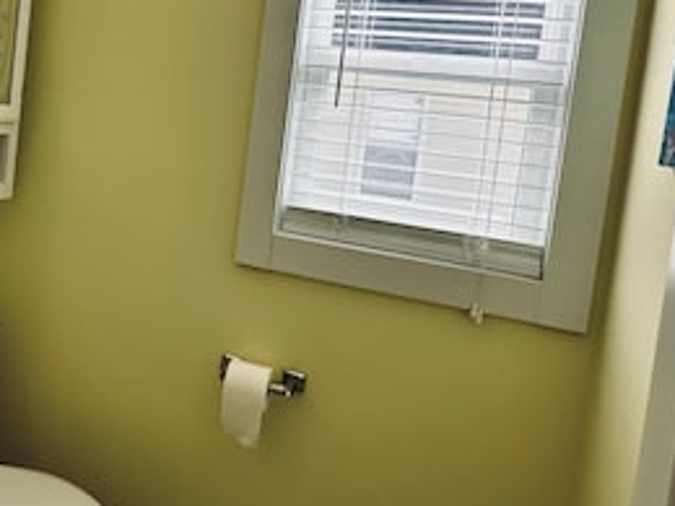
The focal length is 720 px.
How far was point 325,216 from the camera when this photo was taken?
5.84ft

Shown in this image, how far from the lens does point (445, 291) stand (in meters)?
1.72

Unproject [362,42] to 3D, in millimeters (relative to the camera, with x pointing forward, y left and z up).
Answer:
(1691, -49, 493)

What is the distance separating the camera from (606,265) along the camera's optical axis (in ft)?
5.46

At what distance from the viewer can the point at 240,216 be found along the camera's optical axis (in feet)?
5.82

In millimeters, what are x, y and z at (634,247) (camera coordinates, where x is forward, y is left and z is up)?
(1511, -512, 25)

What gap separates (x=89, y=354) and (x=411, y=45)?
1144 millimetres

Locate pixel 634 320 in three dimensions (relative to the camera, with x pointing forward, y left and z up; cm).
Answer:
(146, -49, -10)

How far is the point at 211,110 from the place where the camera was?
68.7 inches

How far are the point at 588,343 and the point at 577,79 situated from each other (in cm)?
54

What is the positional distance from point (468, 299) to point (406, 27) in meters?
0.62

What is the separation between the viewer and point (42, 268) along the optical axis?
1.88 m

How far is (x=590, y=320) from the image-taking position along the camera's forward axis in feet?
5.53

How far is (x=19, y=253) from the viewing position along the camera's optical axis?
189 centimetres

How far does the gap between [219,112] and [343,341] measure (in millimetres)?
618

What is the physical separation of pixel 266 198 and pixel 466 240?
45 centimetres

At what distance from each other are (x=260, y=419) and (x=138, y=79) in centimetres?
89

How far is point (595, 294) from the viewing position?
1.68m
